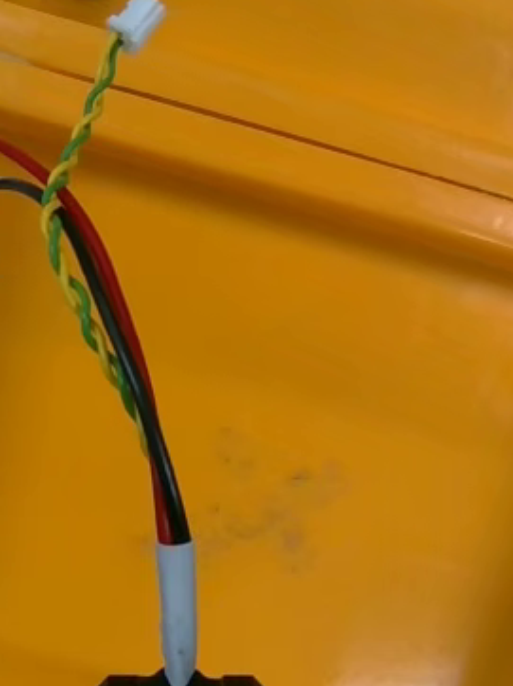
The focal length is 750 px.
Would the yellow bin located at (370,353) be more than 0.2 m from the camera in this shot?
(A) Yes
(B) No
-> A
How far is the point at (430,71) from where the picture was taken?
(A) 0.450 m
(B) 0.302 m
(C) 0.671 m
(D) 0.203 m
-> B
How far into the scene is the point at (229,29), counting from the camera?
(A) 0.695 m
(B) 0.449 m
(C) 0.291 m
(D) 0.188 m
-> C
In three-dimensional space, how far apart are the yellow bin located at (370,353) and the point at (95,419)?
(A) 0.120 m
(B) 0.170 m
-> A
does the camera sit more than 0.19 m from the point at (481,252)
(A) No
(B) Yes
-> B
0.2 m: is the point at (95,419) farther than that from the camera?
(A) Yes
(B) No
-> A
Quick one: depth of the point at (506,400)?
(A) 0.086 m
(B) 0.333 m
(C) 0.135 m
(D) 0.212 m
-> B
